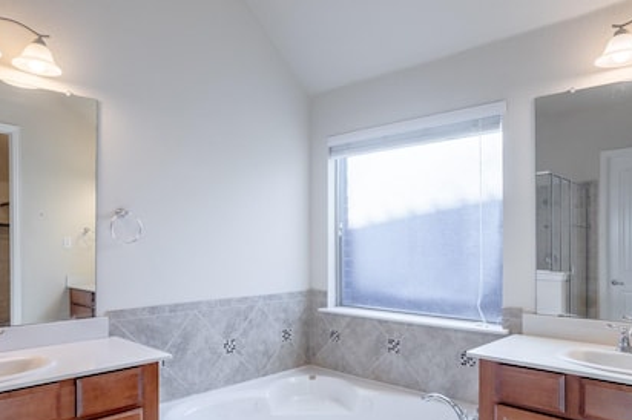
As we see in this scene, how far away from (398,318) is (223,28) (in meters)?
2.16

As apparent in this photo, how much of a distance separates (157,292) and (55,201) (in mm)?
700

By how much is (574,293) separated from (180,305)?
2.13 m

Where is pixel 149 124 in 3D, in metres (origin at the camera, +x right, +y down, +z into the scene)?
(-0.93, -0.47, 2.64)

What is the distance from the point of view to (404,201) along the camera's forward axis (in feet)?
10.6

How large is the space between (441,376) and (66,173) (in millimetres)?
2337

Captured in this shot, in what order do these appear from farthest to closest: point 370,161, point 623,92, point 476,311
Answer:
point 370,161
point 476,311
point 623,92

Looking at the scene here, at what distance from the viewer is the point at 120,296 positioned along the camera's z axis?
244 cm

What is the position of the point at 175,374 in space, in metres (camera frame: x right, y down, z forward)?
(-0.80, 0.95, 2.63)

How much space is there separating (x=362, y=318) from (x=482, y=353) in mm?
1158

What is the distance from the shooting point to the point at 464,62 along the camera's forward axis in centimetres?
284

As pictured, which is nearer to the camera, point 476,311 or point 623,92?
point 623,92

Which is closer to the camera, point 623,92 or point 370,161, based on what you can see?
point 623,92

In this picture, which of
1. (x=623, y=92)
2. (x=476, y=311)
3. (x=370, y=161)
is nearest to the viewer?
(x=623, y=92)

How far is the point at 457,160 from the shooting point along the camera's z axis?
2.96 metres

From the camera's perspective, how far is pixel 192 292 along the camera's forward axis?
2.77m

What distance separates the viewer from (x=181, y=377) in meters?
2.65

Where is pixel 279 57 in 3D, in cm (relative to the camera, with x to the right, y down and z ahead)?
(-26, -107, 339)

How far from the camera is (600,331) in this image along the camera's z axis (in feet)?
7.52

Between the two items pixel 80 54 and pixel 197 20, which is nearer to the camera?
pixel 80 54

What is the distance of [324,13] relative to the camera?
9.89 feet

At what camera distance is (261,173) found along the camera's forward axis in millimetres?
3231

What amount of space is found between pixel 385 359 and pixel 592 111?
183 cm
